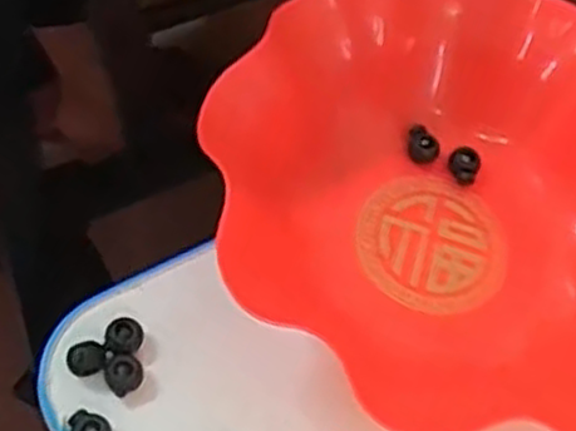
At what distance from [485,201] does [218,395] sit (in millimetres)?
164

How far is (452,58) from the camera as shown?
1.437 ft

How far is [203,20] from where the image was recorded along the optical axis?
570mm

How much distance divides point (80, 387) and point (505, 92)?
0.242 metres

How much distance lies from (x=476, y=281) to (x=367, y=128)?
92 mm

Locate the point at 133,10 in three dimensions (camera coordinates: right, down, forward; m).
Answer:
(-0.091, -0.121, 0.534)

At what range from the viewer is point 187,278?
1.310 feet

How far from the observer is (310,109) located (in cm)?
42.2

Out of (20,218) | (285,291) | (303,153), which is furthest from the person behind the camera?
(20,218)

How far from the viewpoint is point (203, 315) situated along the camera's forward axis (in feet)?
1.289

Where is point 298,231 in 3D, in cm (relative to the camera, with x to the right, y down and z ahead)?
(0.5, 0.7, 40.2)

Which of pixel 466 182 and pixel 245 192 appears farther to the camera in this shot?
pixel 466 182

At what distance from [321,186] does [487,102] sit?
0.094 meters

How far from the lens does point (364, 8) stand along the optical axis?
0.430 meters

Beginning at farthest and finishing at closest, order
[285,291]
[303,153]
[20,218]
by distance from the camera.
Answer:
[20,218]
[303,153]
[285,291]

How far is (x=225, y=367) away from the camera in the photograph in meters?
0.383

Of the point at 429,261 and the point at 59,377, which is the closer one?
the point at 59,377

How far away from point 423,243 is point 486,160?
55mm

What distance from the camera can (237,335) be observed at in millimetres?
389

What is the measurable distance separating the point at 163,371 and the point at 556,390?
0.558ft

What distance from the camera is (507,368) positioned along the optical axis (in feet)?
1.290

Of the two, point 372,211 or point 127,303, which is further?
point 372,211

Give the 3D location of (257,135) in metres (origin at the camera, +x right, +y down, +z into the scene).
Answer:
(-0.013, -0.035, 0.401)
